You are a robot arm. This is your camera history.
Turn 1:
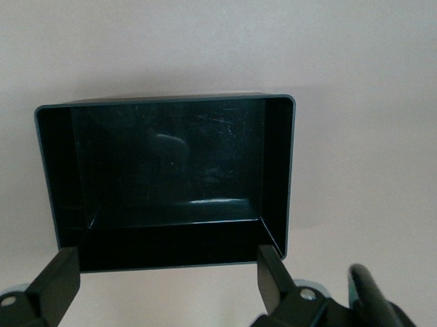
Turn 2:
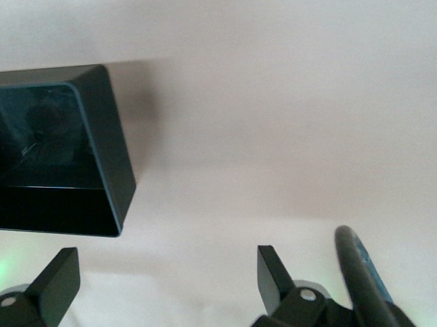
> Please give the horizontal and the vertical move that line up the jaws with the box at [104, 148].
Left: 0.093 meters, then up: 0.024 meters.
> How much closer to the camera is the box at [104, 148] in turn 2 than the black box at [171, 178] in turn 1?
0.098 meters.
